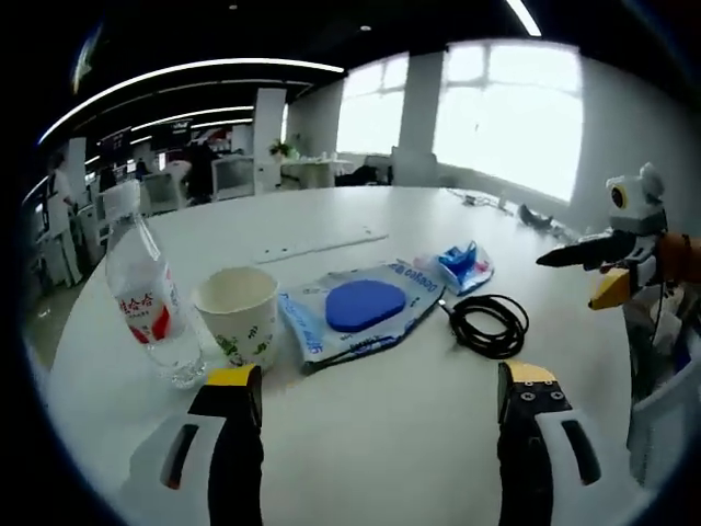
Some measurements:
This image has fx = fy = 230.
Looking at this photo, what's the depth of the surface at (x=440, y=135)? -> 248.2 cm
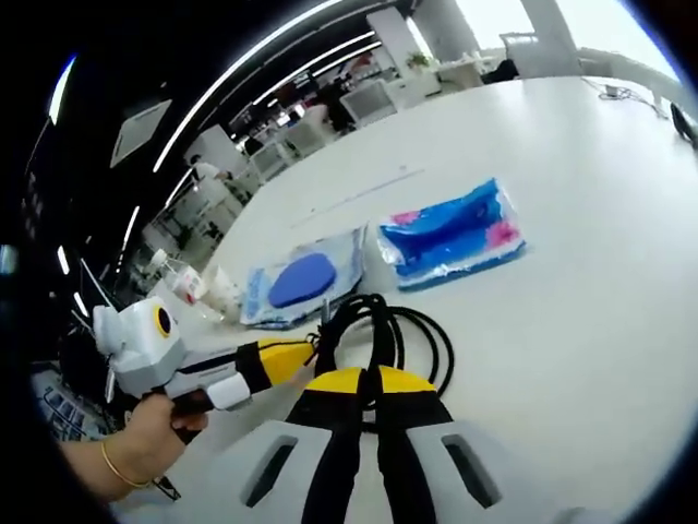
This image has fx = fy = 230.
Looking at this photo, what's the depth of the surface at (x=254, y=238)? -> 55.1 cm
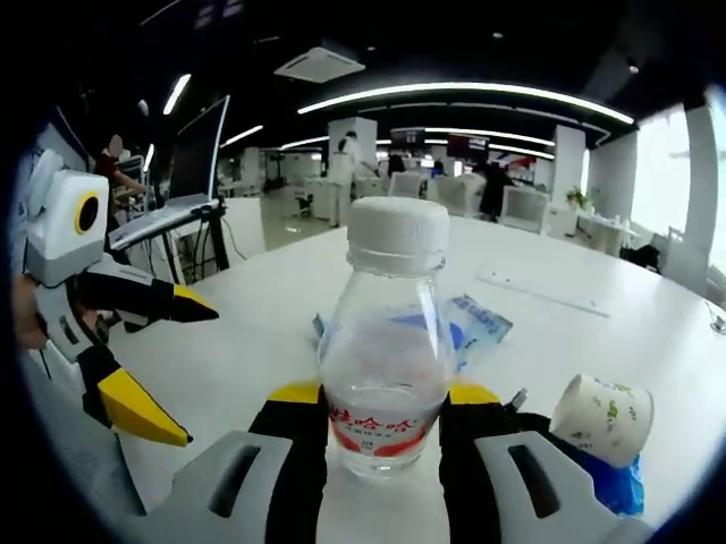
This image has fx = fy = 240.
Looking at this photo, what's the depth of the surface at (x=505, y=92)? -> 315.4 cm
